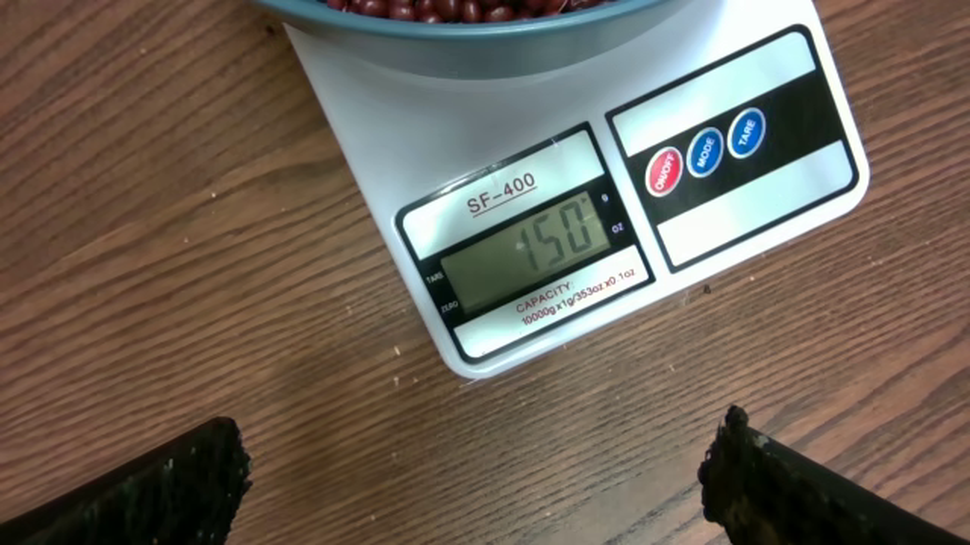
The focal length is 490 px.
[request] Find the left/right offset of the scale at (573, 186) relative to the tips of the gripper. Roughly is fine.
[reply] 3 cm right
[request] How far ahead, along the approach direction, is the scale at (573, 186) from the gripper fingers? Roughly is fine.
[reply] 8 cm
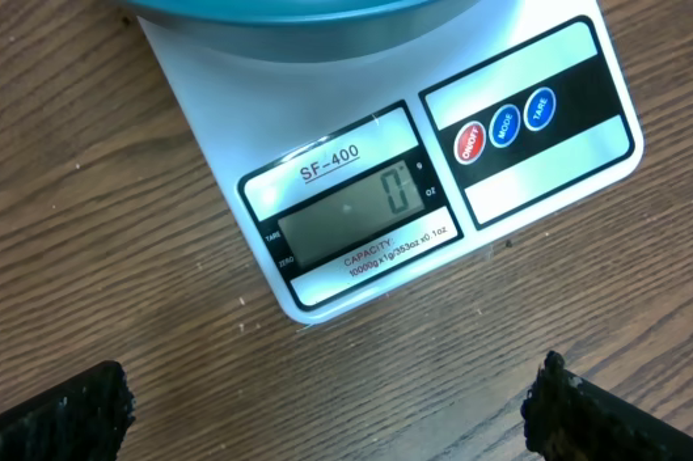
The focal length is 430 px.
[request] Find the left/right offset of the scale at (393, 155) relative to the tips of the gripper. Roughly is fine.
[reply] 2 cm right
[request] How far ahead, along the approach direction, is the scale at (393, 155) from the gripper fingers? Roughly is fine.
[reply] 8 cm
